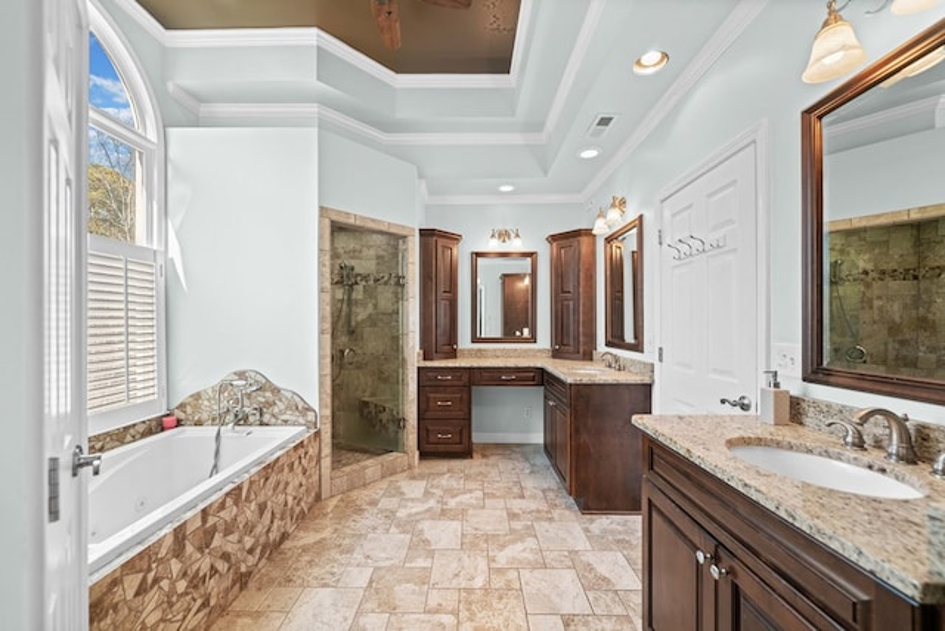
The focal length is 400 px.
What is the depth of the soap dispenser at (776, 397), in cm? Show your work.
Edge pixels: (775, 370), (774, 425)
True span ≈ 20.0 cm
Span in the image = √((775 - 774)² + (425 - 370)²) = 55 px
Distance = focal length · true span / span in the image = 400 · 20.0 / 55 = 145.5 cm
